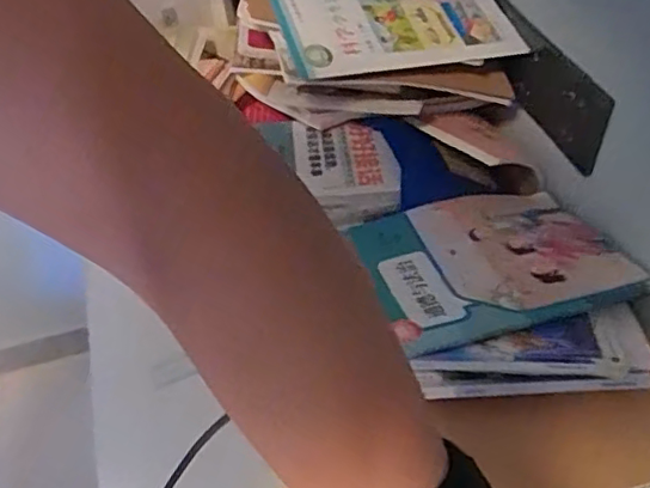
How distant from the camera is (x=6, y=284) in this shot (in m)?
1.467

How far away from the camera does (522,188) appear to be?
732 millimetres

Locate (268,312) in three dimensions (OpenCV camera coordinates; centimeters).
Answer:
(-2.0, 2.4, 23.1)

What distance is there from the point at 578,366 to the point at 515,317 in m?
0.067

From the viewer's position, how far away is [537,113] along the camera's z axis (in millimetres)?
670

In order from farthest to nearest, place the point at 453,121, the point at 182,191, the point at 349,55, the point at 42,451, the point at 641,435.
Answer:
the point at 42,451, the point at 453,121, the point at 349,55, the point at 641,435, the point at 182,191

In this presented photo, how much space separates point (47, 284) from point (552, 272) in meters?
1.199

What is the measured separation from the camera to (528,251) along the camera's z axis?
2.092 feet

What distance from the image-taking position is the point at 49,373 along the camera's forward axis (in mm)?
1521

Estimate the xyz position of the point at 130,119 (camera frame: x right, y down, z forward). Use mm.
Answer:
(-62, -40, 210)

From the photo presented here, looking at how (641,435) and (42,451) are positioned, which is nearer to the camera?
(641,435)

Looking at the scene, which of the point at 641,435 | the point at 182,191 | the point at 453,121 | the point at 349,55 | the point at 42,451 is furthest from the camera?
the point at 42,451

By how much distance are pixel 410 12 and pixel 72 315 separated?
1123 millimetres

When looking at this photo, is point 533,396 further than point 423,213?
No

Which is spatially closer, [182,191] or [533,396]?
[182,191]

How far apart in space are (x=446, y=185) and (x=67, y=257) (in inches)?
38.84

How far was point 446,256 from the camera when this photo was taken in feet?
2.109

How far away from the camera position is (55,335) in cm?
151.7

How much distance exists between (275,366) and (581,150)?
1.732ft

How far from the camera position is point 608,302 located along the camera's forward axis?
1.932ft

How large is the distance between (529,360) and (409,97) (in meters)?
0.303

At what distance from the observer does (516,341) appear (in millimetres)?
559

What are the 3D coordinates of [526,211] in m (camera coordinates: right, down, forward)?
(0.207, -0.034, 0.690)
